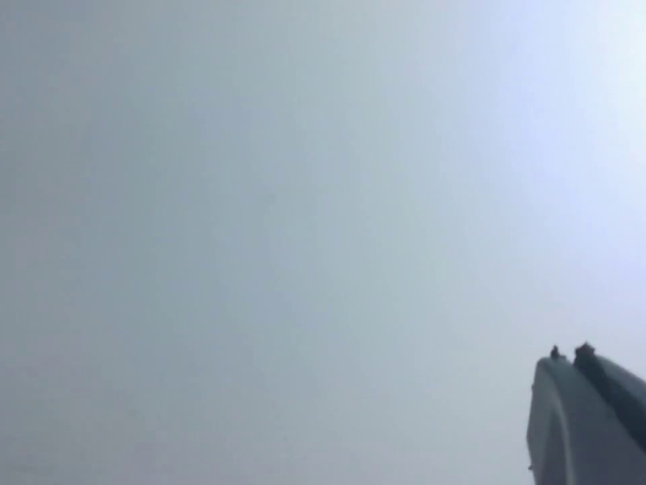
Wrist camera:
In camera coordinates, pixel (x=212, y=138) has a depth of 53 cm.
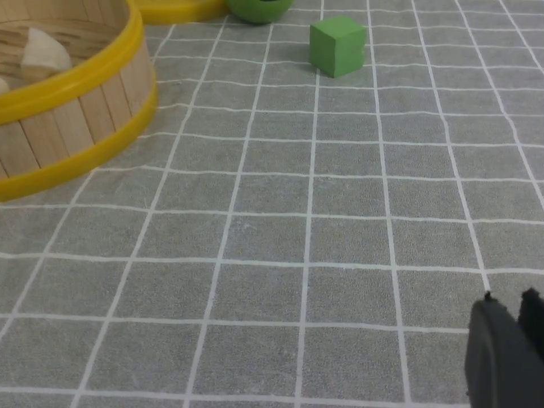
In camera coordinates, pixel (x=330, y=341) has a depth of 25 cm.
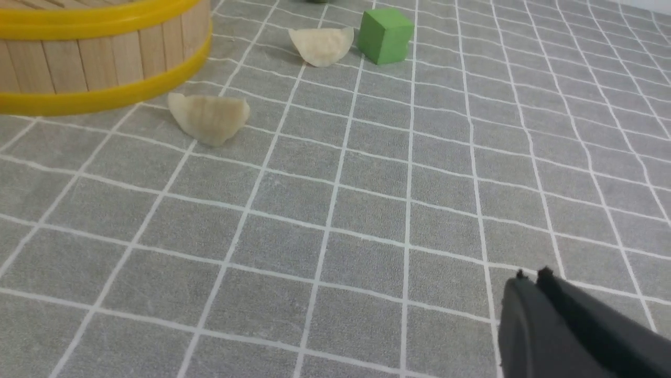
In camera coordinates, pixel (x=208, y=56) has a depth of 40 cm.
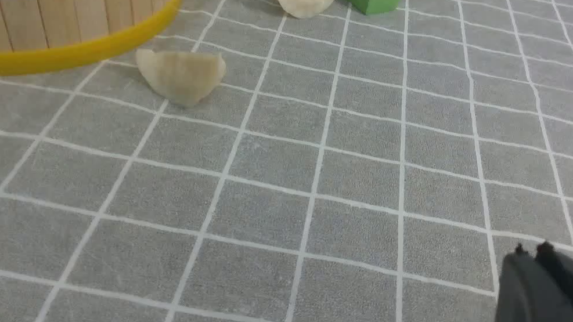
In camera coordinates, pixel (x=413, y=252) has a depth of 26 cm.
